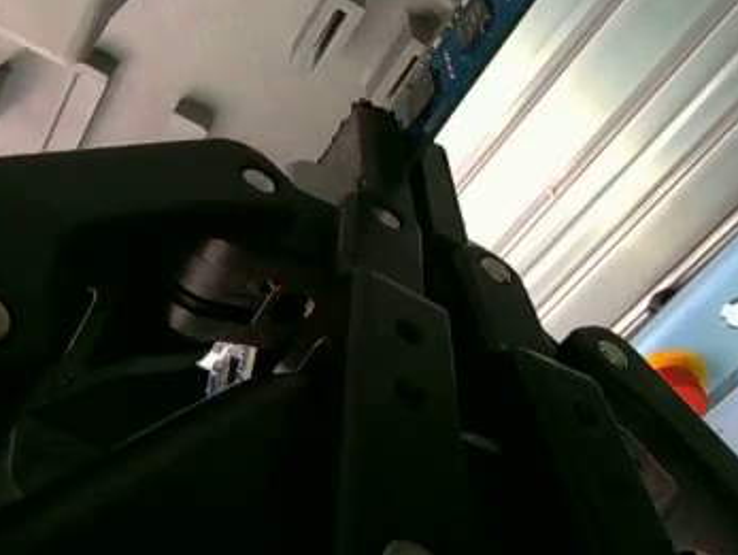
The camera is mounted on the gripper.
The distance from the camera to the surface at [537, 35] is 14 in.
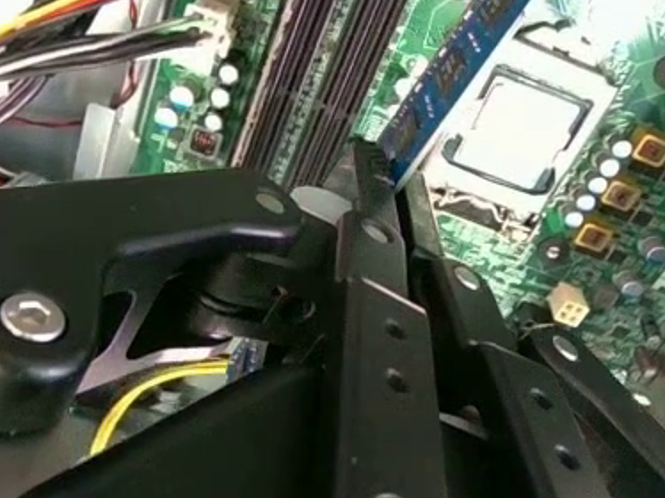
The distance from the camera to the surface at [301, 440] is 3 in.
